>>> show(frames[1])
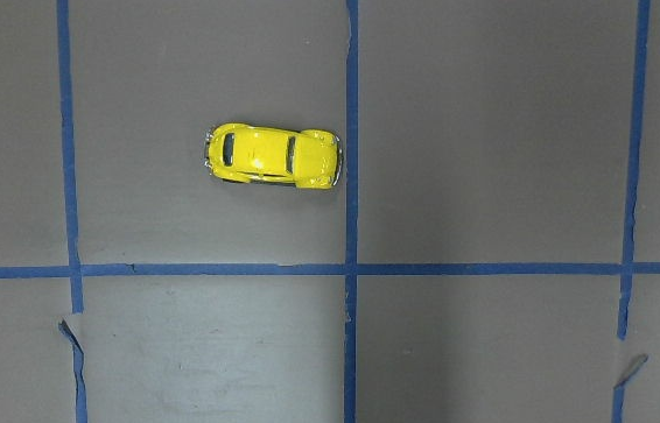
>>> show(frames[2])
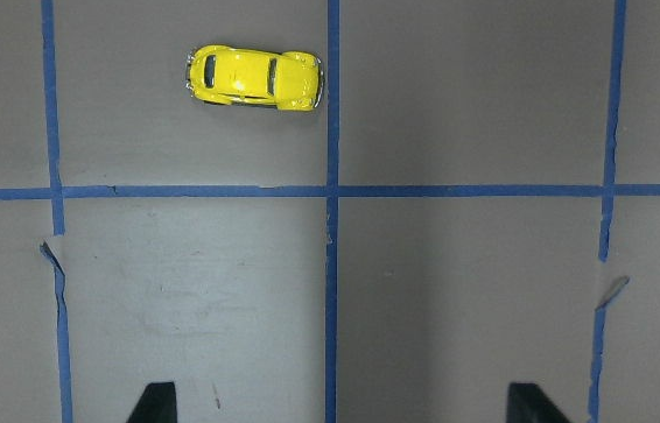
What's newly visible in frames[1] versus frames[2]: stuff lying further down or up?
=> Up
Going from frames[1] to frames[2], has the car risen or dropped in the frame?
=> Risen
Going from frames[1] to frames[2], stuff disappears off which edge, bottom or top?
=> Top
